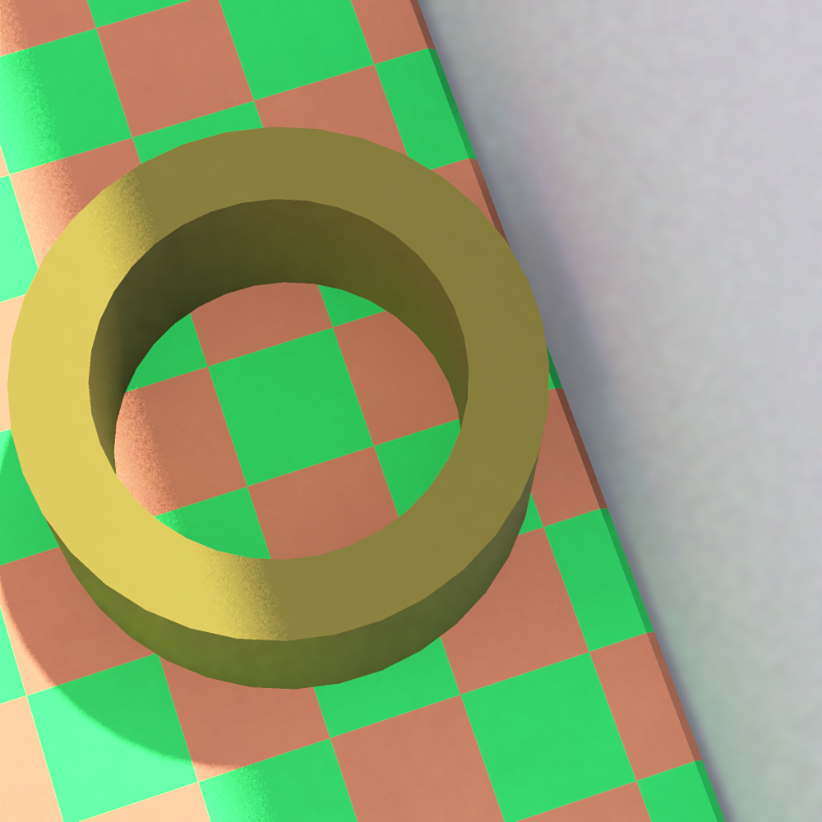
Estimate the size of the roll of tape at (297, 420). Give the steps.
Physical span ~ 11.7 cm
Edges: (163, 153), (414, 654)
Apparent span = sqrt((414 - 163)**2 + (654 - 153)**2) = 560 px
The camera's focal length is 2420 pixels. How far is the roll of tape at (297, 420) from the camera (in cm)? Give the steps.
Depth = focal length * physical span / apparent span = 2420 * 11.7 / 560 = 50.6 cm
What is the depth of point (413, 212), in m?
0.495
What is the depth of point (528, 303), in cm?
48.9
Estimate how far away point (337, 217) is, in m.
0.500
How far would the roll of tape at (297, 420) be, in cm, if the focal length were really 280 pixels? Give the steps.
Depth = focal length * physical span / apparent span = 280 * 11.7 / 560 = 5.8 cm
